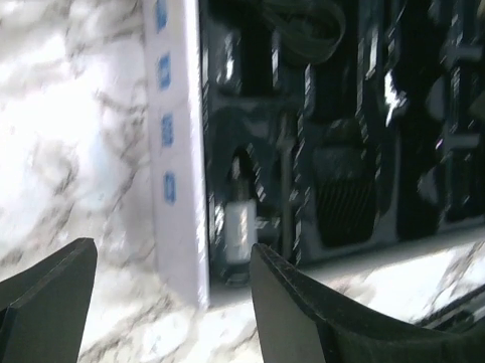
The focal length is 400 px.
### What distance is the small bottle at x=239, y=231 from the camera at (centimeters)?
roughly 20.5 centimetres

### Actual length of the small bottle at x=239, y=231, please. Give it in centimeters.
roughly 5.3 centimetres

